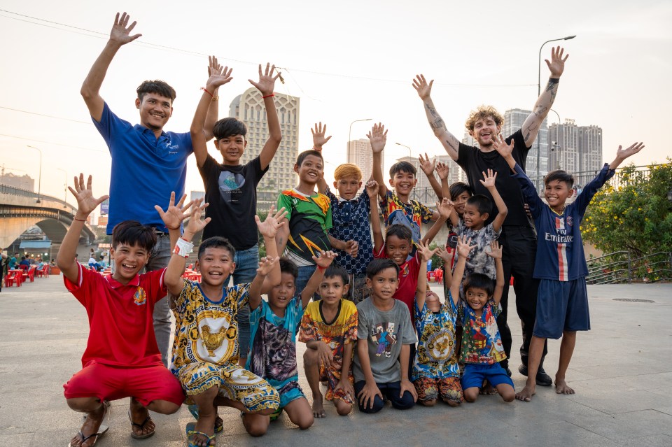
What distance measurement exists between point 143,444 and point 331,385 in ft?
4.74

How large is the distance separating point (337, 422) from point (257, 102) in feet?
149

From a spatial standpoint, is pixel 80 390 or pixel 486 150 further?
pixel 486 150

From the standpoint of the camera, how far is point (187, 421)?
329 centimetres

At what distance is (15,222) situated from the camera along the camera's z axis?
32719 millimetres

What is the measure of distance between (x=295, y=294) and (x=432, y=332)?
1197mm

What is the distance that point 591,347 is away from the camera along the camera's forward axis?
588cm

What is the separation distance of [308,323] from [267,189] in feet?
151

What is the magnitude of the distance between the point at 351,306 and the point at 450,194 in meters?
1.74

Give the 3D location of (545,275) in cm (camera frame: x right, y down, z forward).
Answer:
(182, 46, 416)

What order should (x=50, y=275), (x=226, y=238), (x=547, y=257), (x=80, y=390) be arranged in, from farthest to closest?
1. (x=50, y=275)
2. (x=547, y=257)
3. (x=226, y=238)
4. (x=80, y=390)

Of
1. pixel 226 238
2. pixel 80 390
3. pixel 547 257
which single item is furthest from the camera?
pixel 547 257

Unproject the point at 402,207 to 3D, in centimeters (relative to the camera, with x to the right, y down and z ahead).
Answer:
(64, -16, 464)

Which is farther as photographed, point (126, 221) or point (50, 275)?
point (50, 275)

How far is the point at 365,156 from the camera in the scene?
52.9 m

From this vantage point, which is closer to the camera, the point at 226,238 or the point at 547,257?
the point at 226,238

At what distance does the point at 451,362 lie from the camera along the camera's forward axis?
156 inches

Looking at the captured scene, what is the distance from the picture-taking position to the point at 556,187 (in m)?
4.26

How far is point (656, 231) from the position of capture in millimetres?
16875

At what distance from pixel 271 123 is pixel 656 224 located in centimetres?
1764

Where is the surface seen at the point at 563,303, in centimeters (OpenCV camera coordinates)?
(194, 68, 409)

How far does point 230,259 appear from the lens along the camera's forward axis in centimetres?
326

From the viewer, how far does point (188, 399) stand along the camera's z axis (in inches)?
119
